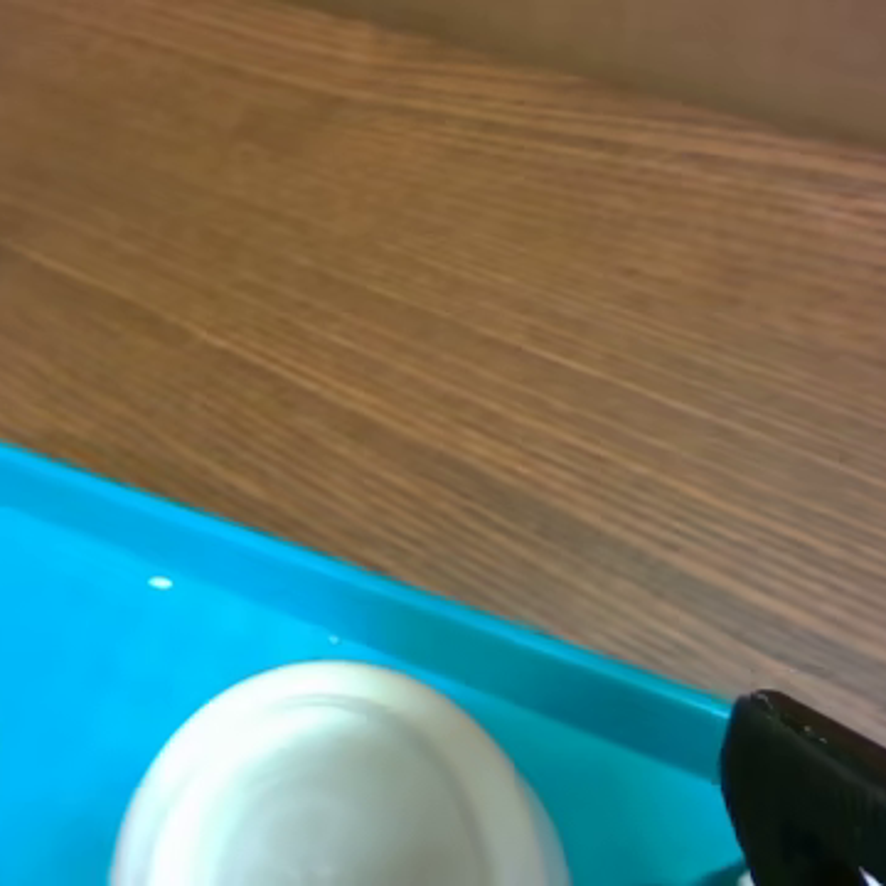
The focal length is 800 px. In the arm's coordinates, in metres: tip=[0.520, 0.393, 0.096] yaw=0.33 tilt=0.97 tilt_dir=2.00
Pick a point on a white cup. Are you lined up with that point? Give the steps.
White cup: at (318, 769)
Spot straight below the gripper: (359, 746)
Error right in the image ≈ -0.005 m
Error up in the image ≈ -0.002 m
Image right, in the arm's axes = (cos(yaw), sin(yaw)) = (cos(0.33), sin(0.33)) = (0.946, 0.324)
Image up, in the arm's axes = (-sin(yaw), cos(yaw)) = (-0.324, 0.946)
Move = error right * image right + error up * image up = -0.005 * (0.946, 0.324) + (-0.002) * (-0.324, 0.946) = (-0.004, -0.004) m
New position = tip + move = (0.520, 0.393) + (-0.004, -0.004) = (0.516, 0.389) m
Distance to move = sqrt((-0.004)^2 + (-0.004)^2) = 0.006 m
Lined up (within 0.02 m)? 0.006 < 0.02, so yes
